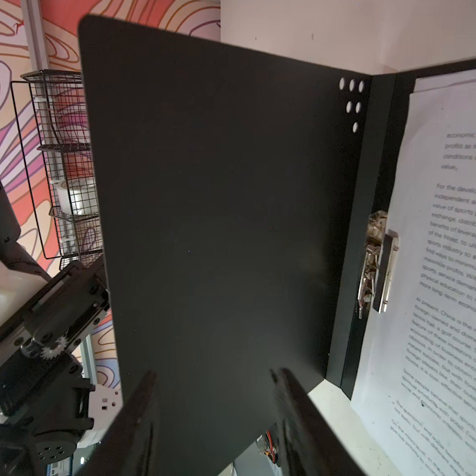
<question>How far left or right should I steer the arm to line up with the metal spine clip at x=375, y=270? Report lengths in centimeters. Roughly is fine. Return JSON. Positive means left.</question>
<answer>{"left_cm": -15}</answer>
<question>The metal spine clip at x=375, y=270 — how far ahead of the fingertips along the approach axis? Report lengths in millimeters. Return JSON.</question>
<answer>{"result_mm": 152}</answer>
